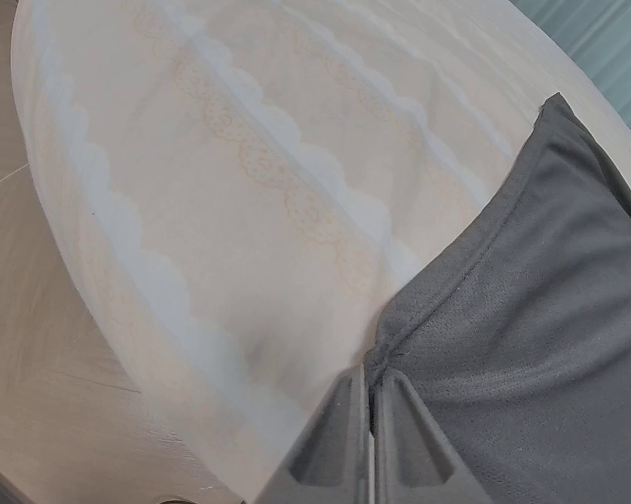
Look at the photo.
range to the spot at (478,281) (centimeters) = 12
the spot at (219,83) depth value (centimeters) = 12
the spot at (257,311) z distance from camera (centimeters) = 10
